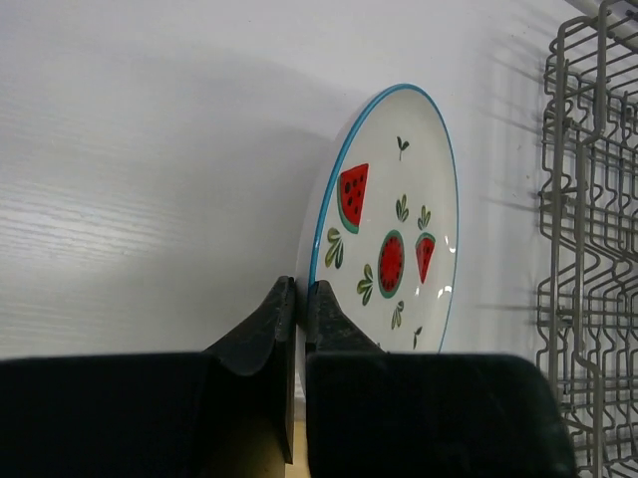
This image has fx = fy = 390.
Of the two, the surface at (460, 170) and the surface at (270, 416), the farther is the surface at (460, 170).
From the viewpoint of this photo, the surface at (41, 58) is nine inches away.
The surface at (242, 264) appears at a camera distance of ten inches.
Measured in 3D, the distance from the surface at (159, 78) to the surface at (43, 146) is three inches.
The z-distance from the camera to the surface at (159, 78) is ten inches.
